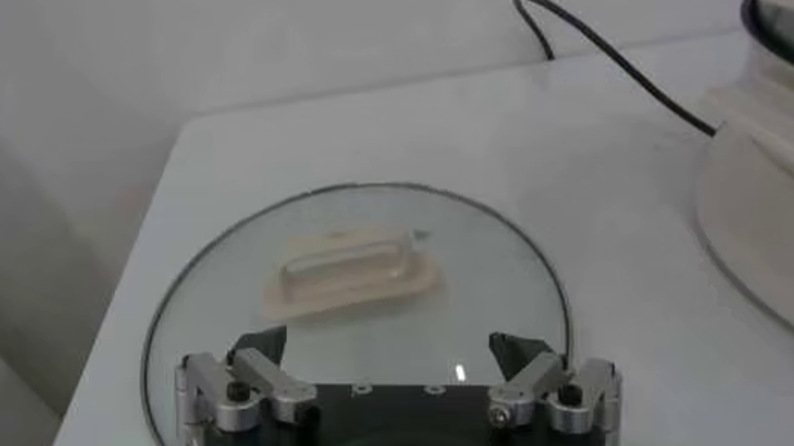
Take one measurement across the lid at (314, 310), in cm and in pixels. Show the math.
Real size ≈ 28.3 cm
Opposite edges: (145, 354), (540, 252)
Size in the image = √((540 - 145)² + (354 - 252)²) = 408 px
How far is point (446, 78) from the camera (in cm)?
61.0
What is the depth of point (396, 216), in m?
0.41
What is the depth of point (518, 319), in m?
0.32
